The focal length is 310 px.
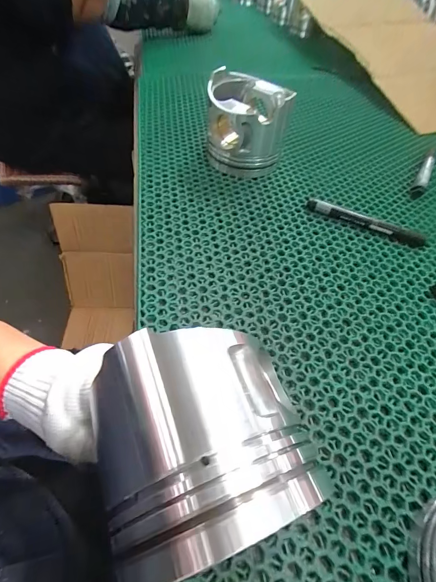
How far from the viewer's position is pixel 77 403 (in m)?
0.193

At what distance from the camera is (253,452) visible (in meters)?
0.134

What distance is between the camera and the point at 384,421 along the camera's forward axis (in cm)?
25.2

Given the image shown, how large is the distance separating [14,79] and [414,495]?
1150 mm

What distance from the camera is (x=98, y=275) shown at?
0.990 m

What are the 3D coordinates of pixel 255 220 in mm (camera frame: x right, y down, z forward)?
(46, -86, 374)

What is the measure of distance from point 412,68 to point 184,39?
1.629 feet

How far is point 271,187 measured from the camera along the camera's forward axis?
41.2cm

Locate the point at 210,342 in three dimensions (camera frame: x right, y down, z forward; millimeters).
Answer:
(-4, 26, 160)

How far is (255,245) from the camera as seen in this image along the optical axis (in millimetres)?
352

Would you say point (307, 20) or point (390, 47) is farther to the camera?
point (307, 20)

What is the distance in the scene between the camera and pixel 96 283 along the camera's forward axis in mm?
1005

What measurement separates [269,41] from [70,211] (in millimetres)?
742

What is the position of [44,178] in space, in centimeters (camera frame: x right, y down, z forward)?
(-48.7, -31.8, 86.6)

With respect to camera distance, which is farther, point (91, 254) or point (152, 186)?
point (91, 254)

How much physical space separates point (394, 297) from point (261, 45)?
0.890m

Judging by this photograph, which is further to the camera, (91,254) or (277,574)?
(91,254)

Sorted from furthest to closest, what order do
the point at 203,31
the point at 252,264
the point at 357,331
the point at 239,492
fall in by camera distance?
the point at 203,31, the point at 252,264, the point at 357,331, the point at 239,492

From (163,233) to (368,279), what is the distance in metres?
0.232

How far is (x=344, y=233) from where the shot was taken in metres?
0.372

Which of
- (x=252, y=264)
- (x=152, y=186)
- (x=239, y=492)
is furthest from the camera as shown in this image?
(x=152, y=186)

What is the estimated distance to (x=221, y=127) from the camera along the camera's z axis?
1.263 feet

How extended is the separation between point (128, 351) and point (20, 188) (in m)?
0.956
